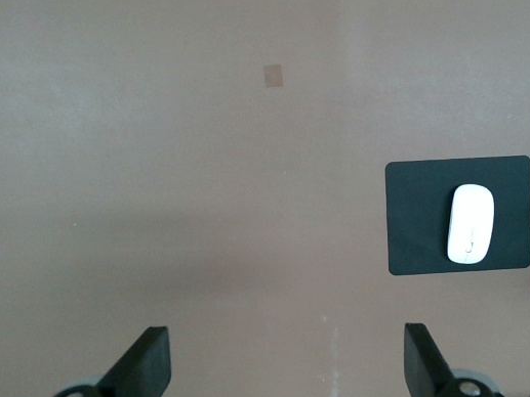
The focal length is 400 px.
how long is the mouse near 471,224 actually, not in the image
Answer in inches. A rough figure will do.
4in.
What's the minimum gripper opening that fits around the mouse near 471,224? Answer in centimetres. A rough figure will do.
6cm.
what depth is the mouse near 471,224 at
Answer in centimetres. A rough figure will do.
55cm.
